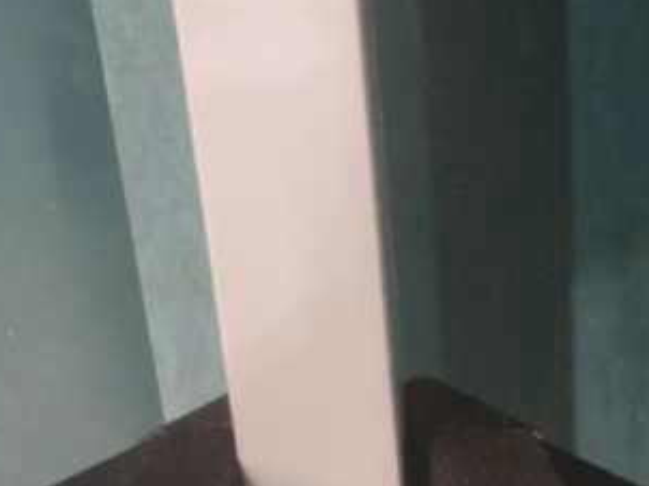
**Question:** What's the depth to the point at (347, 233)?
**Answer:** 0.116 m

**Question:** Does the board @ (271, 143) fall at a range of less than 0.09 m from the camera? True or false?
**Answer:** false

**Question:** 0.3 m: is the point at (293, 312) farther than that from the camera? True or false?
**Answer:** false

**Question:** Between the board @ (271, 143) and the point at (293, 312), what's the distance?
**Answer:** 0.015 m

